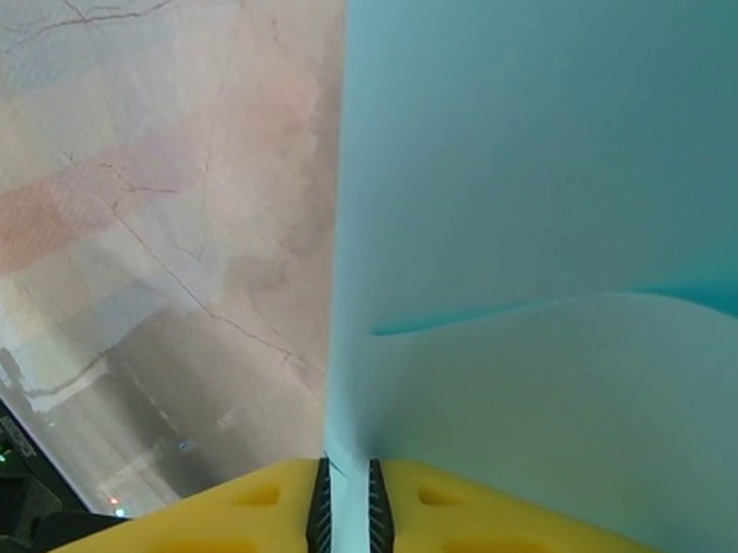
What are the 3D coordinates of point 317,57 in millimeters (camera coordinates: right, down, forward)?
(-5, -22, 68)

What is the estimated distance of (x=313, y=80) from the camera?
70 millimetres

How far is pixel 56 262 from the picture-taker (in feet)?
0.597

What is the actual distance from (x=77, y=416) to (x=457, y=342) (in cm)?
23.7

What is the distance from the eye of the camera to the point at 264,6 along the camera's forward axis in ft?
0.228

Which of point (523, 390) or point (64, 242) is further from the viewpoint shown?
point (64, 242)

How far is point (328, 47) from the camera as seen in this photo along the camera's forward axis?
66mm

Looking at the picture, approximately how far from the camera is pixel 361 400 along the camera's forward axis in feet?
0.306

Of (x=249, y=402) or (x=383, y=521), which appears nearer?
(x=383, y=521)

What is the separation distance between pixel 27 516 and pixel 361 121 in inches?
6.26

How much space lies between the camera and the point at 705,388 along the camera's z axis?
2.12 inches

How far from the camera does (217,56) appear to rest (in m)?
0.080

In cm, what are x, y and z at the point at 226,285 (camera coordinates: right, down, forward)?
(-2.2, 0.1, 11.0)

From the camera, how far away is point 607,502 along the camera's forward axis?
0.224 ft

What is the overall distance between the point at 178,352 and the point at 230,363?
2.3cm

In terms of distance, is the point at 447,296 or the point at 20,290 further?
the point at 20,290

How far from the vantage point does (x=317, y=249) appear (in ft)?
0.280

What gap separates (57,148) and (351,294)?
3.37 inches

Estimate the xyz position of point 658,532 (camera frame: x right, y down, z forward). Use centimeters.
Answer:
(2.6, 2.3, 6.5)

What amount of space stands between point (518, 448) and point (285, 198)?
0.128ft

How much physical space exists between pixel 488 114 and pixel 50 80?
96mm

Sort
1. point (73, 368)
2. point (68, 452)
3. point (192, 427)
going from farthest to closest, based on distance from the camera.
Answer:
point (68, 452) → point (73, 368) → point (192, 427)

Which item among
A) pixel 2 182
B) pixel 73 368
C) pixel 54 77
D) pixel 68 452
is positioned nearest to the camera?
pixel 54 77
